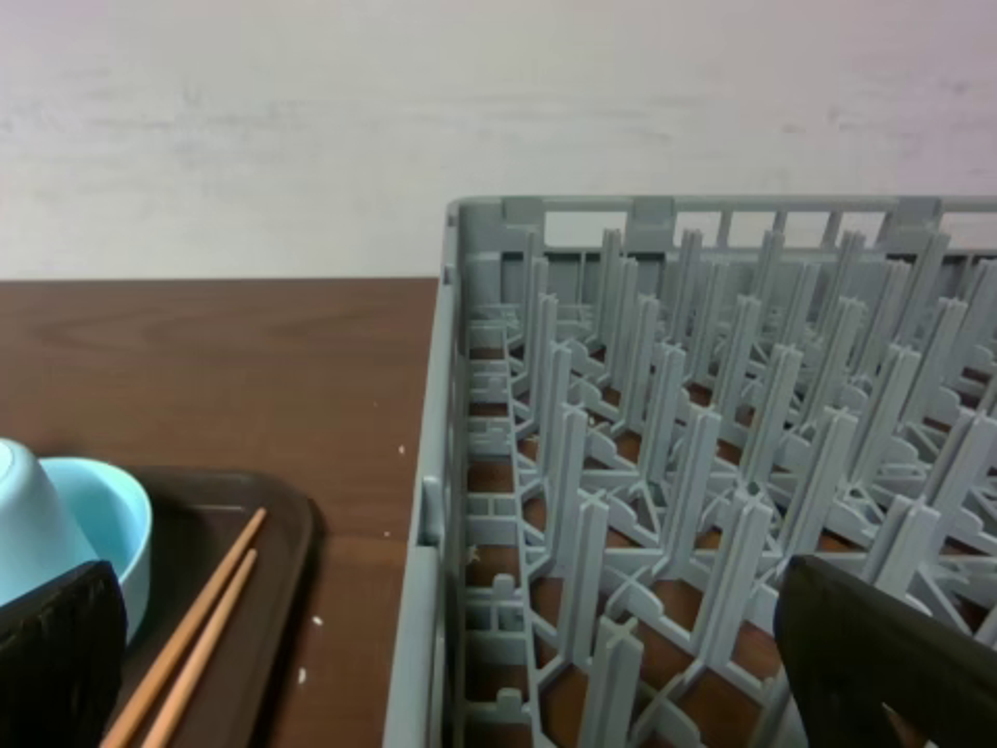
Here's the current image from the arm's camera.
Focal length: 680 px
If you faced the camera, which of your ears, left or right, would be nearer to the light-blue cup @ (32, 518)? Return JSON.
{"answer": "right"}
If the gripper needs to retreat from the light-blue cup @ (32, 518), does it go right or left from the camera's viewpoint? Return JSON.
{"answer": "right"}
